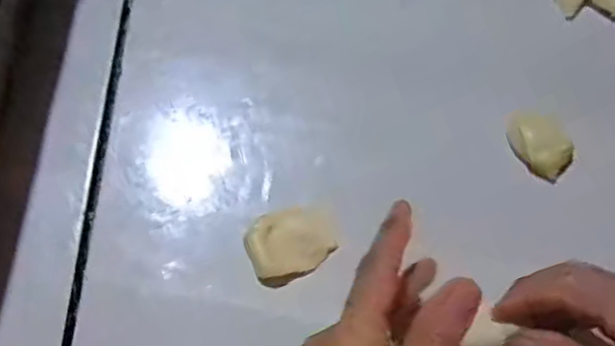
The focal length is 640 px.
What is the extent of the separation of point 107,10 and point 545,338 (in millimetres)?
362

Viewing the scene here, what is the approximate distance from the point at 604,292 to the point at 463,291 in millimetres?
87

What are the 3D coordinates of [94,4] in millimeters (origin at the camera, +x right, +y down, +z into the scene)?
(-155, -123, 465)

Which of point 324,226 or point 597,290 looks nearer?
point 597,290

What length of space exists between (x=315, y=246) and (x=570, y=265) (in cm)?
14.8

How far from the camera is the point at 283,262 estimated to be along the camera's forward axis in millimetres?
394

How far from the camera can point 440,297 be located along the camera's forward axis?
0.28 metres

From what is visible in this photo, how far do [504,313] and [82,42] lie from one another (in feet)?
1.09

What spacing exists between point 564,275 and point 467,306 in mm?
82

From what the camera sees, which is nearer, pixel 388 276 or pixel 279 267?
pixel 388 276

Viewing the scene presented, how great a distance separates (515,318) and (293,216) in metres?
0.14

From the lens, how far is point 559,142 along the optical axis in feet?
1.37

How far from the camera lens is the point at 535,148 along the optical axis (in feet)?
1.37

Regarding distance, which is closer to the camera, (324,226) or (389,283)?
(389,283)

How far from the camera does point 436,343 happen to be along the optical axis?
274 millimetres

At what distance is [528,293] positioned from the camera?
336 mm

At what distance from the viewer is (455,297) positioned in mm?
278

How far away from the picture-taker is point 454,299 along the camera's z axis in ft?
0.91

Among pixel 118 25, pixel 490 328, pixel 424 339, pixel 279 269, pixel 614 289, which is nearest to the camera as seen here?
pixel 424 339

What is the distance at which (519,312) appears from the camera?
0.34m

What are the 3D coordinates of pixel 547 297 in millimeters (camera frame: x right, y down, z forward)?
(123, 64, 327)

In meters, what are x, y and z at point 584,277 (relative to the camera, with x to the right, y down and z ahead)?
(0.141, 0.053, 0.325)

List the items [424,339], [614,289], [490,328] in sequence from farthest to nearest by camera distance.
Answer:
[490,328], [614,289], [424,339]
